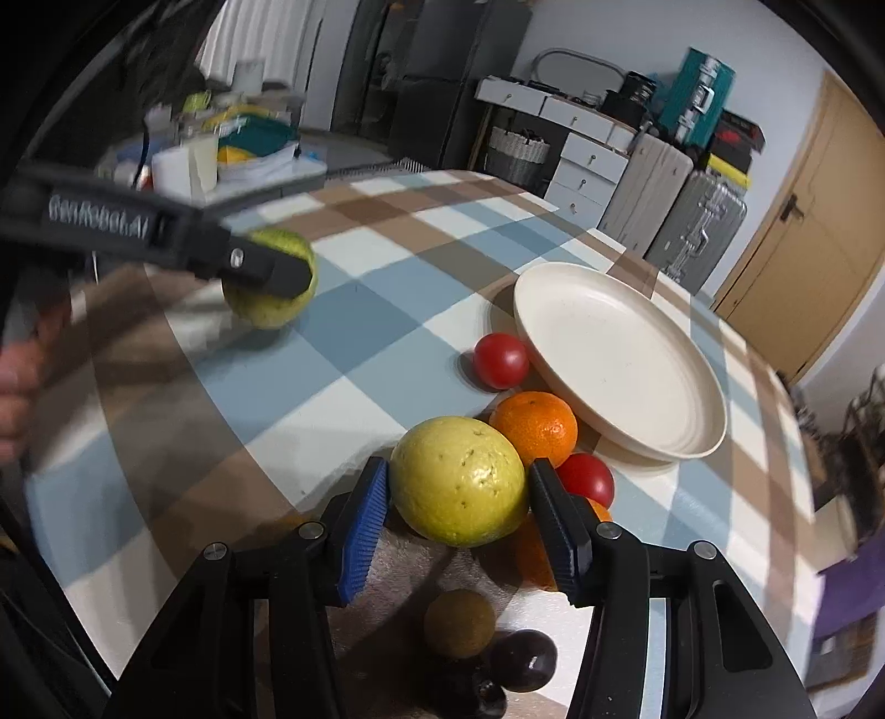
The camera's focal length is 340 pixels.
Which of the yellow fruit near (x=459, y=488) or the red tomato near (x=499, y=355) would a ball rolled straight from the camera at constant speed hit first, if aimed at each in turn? The yellow fruit
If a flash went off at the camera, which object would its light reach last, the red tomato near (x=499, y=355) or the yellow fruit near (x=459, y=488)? The red tomato
